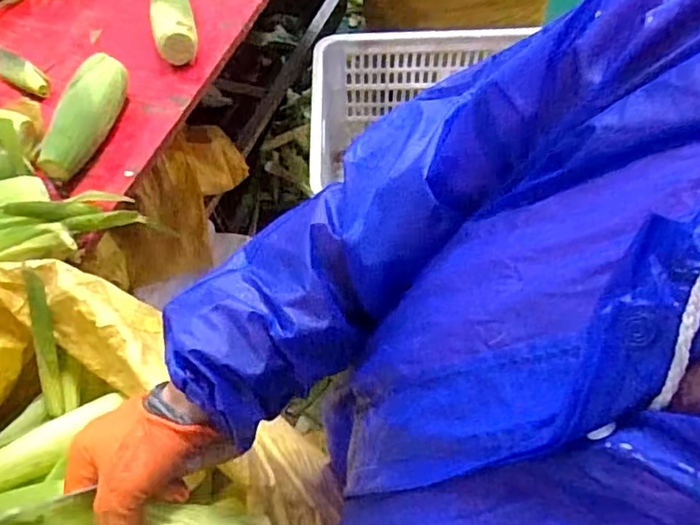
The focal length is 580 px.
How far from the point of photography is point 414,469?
0.271 metres

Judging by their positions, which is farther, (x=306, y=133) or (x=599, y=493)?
(x=306, y=133)

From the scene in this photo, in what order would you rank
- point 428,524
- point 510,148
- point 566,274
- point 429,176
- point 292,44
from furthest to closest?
point 292,44, point 429,176, point 510,148, point 428,524, point 566,274

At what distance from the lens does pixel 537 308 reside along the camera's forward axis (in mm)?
238

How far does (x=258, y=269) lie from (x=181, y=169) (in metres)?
0.899

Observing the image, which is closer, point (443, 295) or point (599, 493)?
point (599, 493)

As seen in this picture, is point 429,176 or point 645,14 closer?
point 645,14

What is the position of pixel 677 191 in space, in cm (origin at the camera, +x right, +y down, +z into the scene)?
(11.8, -2.6, 21.2)

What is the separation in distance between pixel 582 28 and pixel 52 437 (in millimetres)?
603

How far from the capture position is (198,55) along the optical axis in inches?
36.23

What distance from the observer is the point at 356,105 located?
4.243ft

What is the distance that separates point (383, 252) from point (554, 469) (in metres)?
0.179

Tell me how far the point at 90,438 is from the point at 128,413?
0.033 meters

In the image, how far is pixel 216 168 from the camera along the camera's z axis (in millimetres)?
1385

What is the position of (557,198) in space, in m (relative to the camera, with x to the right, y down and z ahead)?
(0.091, -0.028, 0.257)

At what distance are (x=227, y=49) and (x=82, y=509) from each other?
2.465ft

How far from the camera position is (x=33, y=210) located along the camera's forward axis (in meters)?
0.675

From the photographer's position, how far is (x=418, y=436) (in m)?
0.274

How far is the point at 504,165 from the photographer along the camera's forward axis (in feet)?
0.962

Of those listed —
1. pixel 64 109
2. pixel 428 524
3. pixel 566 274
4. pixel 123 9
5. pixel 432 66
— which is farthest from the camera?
pixel 432 66

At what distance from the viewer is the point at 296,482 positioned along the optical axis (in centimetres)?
57.4

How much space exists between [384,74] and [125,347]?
851 millimetres

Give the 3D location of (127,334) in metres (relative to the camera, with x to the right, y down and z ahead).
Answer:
(-0.235, 0.076, 0.610)
